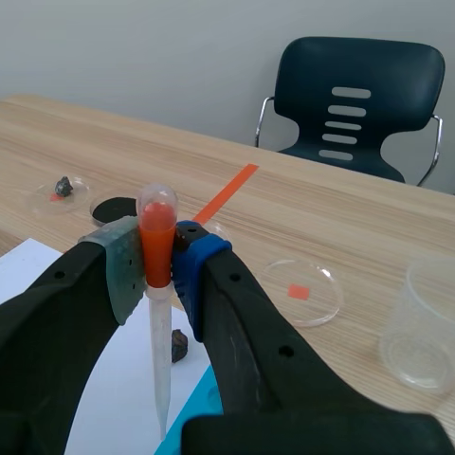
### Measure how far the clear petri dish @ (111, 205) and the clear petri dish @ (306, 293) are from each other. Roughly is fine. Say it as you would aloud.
Twenty-nine centimetres.

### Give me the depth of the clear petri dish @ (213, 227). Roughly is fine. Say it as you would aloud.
Fifty centimetres.

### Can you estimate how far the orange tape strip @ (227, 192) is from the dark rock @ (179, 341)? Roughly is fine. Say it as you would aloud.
Twenty-eight centimetres.

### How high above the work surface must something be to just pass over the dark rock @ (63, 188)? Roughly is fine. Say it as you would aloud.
Two centimetres.

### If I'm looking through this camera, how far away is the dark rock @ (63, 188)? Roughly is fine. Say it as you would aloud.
Fifty-five centimetres.

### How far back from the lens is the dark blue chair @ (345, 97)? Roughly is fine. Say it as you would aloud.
One hundred ten centimetres.

